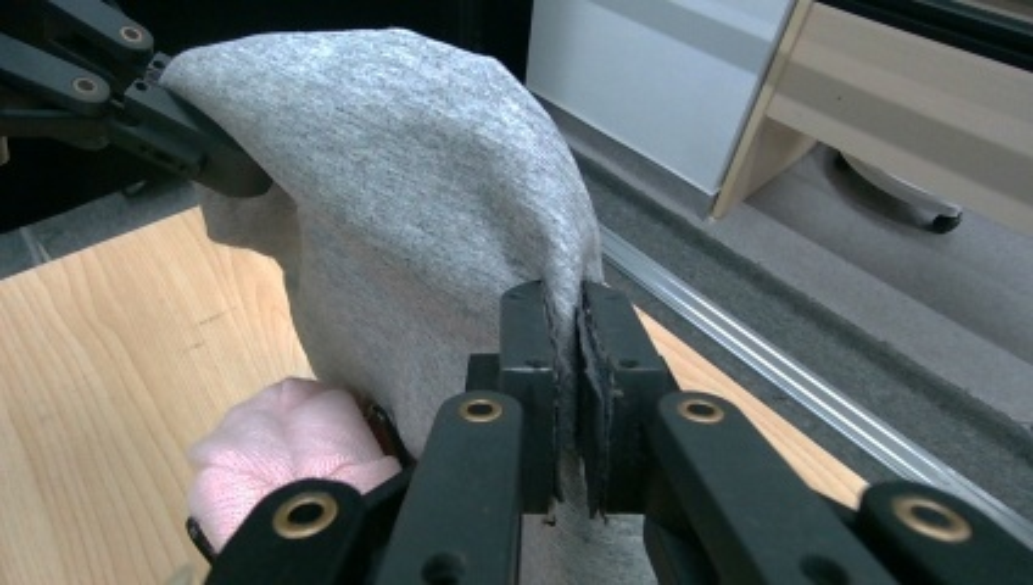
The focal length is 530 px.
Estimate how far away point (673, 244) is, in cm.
139.2
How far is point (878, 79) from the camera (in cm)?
103.9
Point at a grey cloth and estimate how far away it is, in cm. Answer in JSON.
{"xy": [425, 210], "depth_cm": 11.2}
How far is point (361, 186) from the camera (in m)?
0.114
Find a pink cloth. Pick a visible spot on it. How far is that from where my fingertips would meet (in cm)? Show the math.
Where the fingertips would meet: at (557, 323), depth ≈ 11.2 cm
Pink cloth: at (291, 435), depth ≈ 16.9 cm
Ahead = object depth - fingertip depth = 16.9 - 11.2 = 5.7 cm
Right of the fingertips ≈ -8.1 cm
Down from the fingertips ≈ 3.9 cm
Straight-line distance = sqrt(ahead^2 + right^2 + down^2) = sqrt(5.7^2 + (-8.1)^2 + 3.9^2) = 10.6 cm
